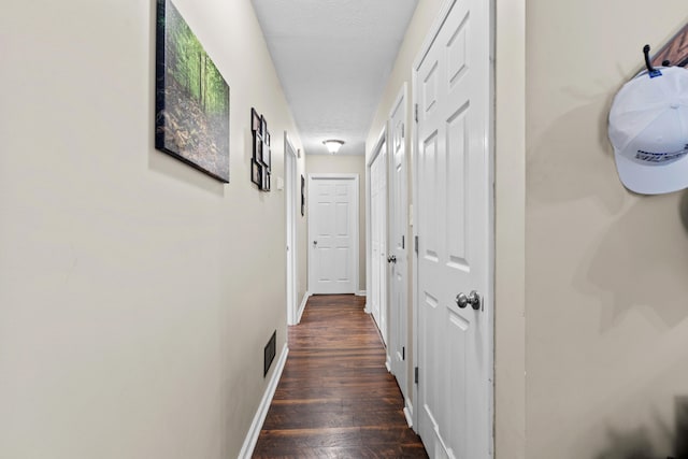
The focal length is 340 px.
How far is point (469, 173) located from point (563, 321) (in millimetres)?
551

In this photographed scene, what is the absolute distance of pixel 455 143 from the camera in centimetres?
131

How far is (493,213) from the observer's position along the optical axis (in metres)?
1.01

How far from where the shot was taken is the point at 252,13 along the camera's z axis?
1899mm

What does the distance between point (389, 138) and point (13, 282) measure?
255 cm

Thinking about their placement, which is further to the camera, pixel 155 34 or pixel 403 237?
pixel 403 237

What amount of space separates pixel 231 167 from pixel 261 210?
685 millimetres

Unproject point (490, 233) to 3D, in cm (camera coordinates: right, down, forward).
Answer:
(44, 1, 102)

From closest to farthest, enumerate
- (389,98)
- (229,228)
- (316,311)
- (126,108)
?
(126,108), (229,228), (389,98), (316,311)

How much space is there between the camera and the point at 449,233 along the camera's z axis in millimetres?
1376

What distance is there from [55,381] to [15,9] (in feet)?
1.85

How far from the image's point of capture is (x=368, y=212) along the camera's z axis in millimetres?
4703

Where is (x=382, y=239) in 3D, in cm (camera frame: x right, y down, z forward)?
(41, 10, 362)

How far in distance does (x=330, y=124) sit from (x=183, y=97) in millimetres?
3133

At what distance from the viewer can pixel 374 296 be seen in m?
4.12

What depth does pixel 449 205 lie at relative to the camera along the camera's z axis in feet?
4.51

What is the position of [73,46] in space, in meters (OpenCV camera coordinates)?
(-0.47, -0.31, 0.58)

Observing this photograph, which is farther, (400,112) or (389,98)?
(389,98)

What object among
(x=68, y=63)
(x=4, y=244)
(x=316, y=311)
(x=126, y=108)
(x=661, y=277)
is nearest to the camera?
(x=4, y=244)

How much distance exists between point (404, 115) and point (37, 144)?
1930 millimetres

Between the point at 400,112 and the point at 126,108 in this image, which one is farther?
the point at 400,112

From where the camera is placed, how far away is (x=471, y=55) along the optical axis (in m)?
1.15

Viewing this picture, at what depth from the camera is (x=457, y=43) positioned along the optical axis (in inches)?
50.7
